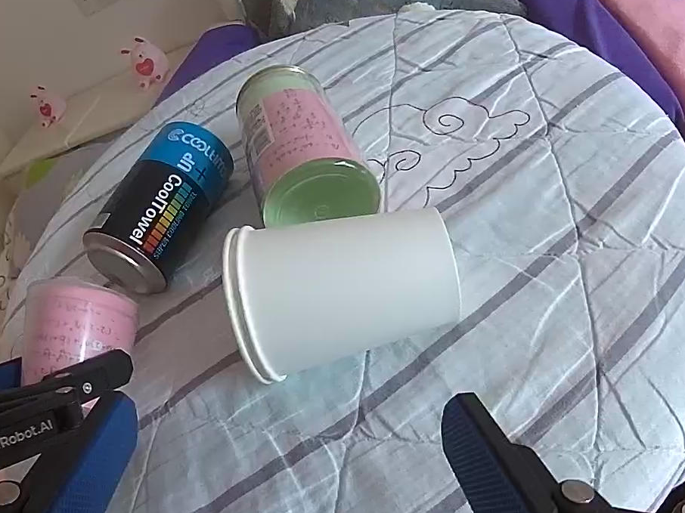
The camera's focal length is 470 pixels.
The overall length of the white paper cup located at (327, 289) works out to 93 mm.
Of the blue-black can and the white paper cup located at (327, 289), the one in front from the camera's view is the white paper cup.
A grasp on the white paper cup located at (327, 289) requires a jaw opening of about 57 mm.
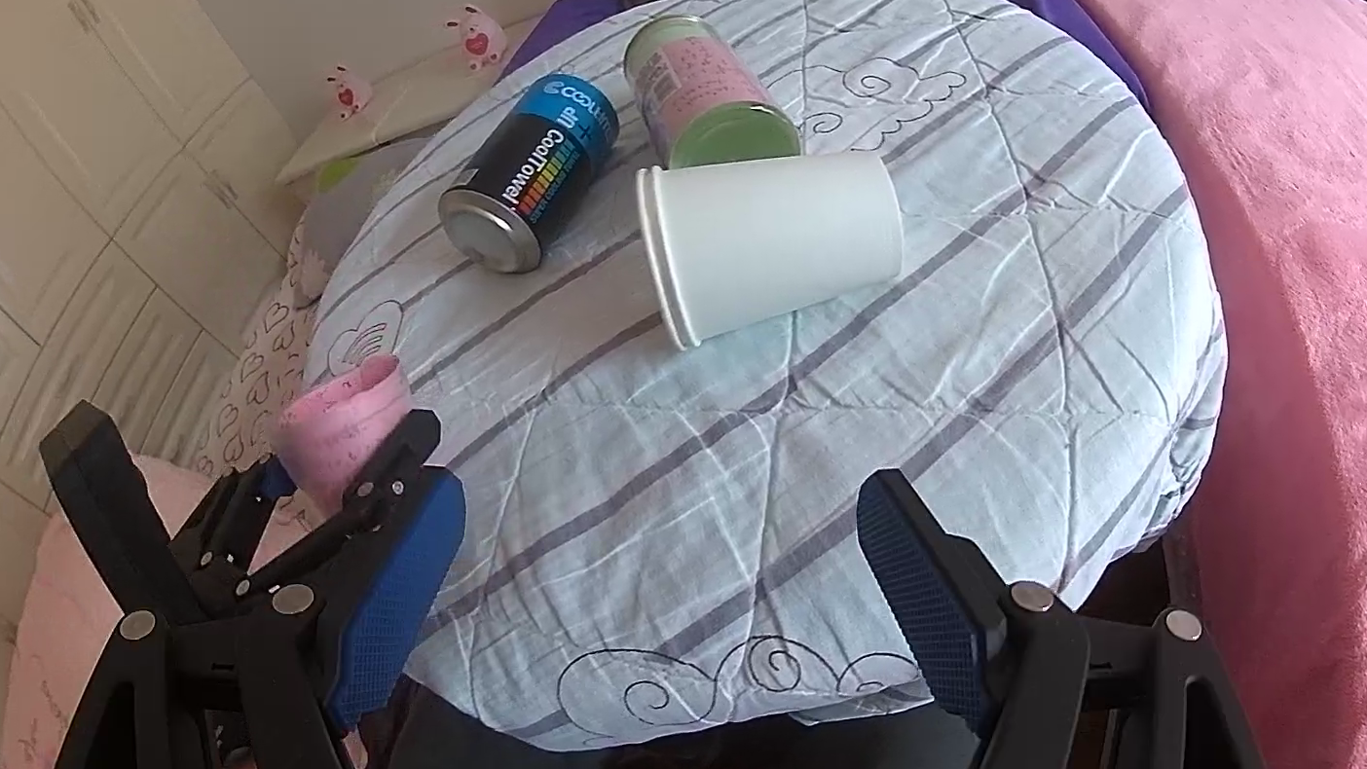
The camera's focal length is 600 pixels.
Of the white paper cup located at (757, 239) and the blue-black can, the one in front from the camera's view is the white paper cup.
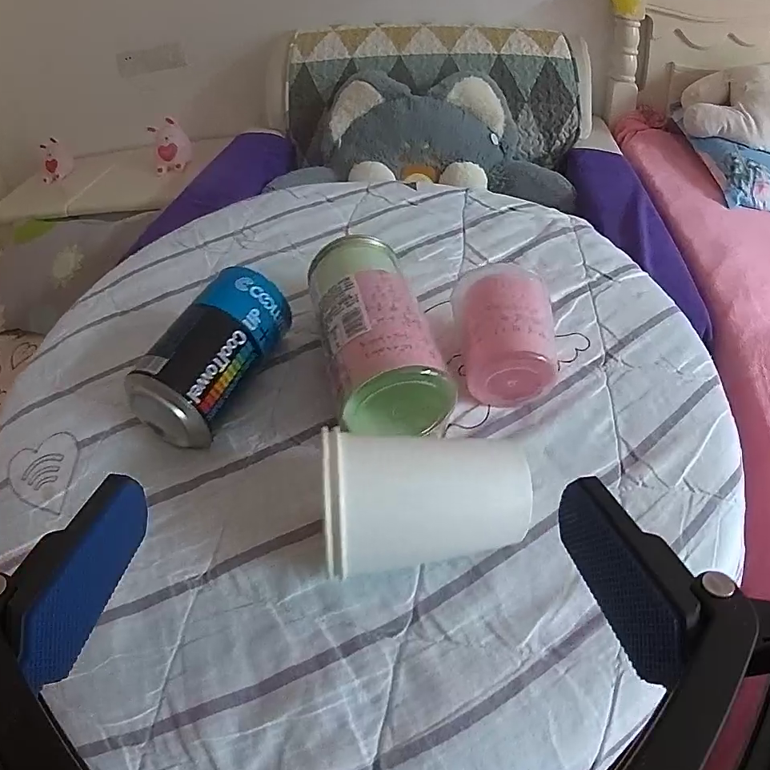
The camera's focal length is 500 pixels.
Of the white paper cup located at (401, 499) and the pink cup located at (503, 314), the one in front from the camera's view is the white paper cup.
